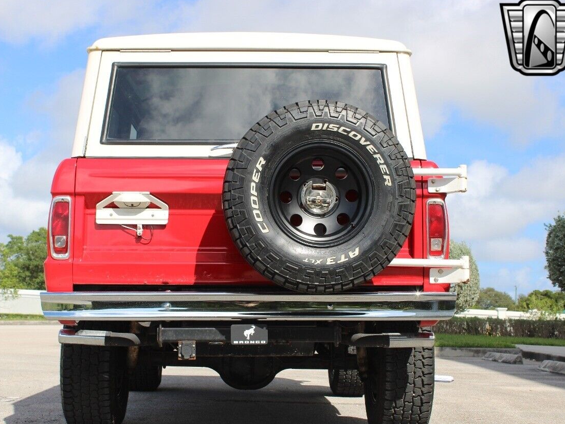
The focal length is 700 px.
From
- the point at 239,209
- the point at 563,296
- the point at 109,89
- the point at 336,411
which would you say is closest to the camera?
the point at 239,209

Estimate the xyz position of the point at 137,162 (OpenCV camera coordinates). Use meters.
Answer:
(-0.85, -0.29, 4.11)

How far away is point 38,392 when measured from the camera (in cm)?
713

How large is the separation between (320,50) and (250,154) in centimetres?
120

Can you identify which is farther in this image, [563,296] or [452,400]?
[563,296]

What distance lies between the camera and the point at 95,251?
13.1ft

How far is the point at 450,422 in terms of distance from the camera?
223 inches

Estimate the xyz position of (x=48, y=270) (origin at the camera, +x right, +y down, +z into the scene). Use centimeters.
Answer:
(-133, 33, 396)

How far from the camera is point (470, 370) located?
36.9 feet

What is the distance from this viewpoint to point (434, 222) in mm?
4127

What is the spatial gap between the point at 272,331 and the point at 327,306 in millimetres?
361

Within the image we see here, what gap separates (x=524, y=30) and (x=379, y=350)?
27.2 ft

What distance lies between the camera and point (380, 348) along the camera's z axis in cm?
438

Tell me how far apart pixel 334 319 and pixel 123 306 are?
1.16 m

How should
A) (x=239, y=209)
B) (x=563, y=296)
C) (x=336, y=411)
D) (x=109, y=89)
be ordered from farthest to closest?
(x=563, y=296), (x=336, y=411), (x=109, y=89), (x=239, y=209)

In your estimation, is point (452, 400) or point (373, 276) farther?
point (452, 400)

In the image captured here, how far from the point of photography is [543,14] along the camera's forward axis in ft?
36.3

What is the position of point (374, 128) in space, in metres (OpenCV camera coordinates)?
(0.49, -0.44, 3.77)

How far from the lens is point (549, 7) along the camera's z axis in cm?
1103

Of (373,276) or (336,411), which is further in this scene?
(336,411)

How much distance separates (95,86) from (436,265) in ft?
7.72

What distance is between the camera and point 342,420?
5.69 metres

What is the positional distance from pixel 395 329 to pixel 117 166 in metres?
1.88
